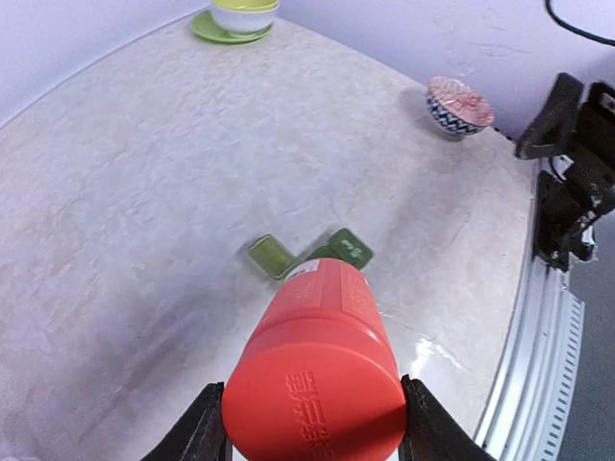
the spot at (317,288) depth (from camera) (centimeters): 12
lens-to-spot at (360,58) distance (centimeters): 56
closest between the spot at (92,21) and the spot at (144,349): spot at (144,349)
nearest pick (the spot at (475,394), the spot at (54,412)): spot at (54,412)
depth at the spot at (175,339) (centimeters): 26
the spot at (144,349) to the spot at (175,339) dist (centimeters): 3
